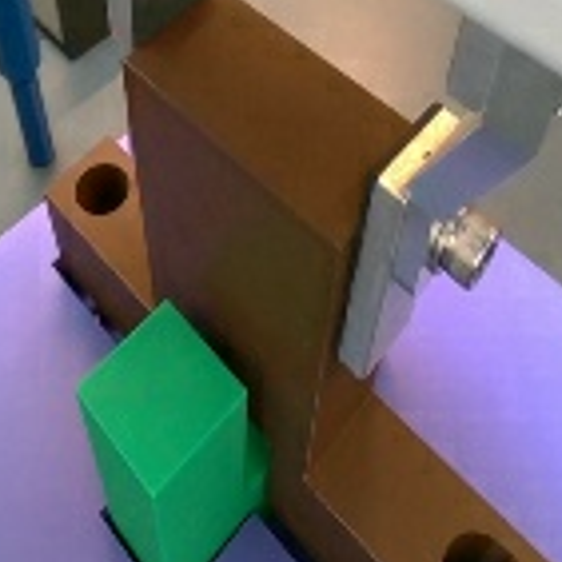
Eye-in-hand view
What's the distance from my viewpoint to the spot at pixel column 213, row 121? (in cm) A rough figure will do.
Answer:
14 centimetres
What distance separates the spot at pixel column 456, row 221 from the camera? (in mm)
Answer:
115 millimetres
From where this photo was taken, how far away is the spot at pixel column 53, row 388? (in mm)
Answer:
207 millimetres
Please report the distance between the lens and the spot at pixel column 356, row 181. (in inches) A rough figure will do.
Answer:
5 inches
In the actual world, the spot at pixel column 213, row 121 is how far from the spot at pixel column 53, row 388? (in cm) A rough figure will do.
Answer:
11 centimetres
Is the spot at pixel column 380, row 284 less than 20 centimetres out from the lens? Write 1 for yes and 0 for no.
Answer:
1
